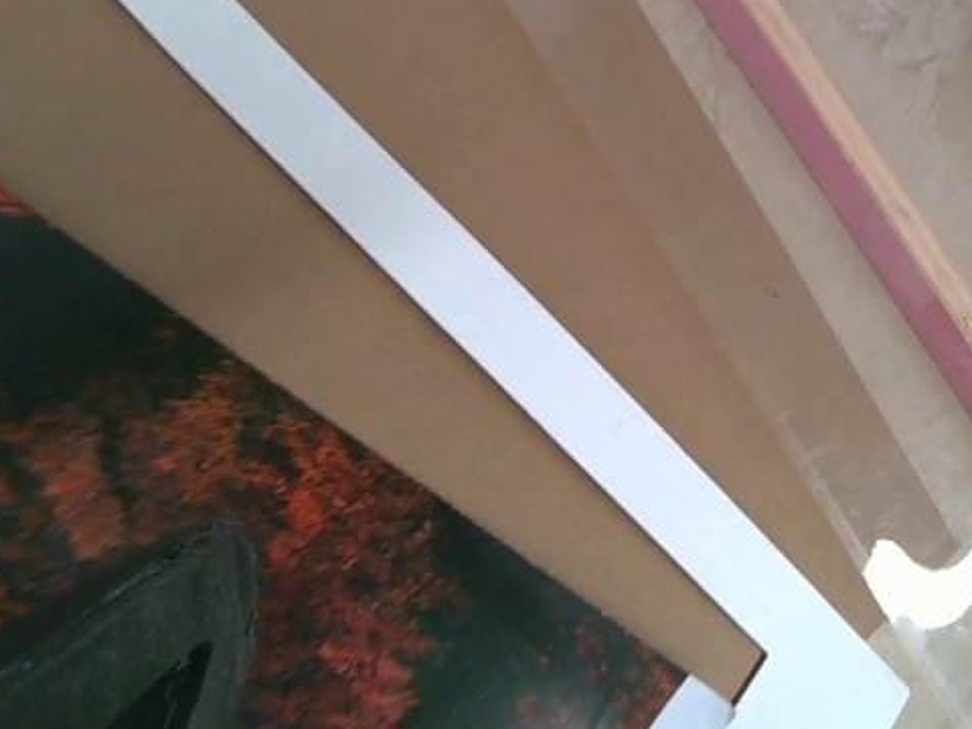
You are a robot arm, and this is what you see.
Before grasping the white strip @ 825,701, should you move the gripper right?
1. Yes
2. No
1.
would 2.8 inches of forward travel leave the gripper short of the white strip @ 825,701
1. No
2. Yes
2.
Wrist camera view: which way, up or down, to aim the gripper at the white strip @ 825,701?
1. up
2. down
2.
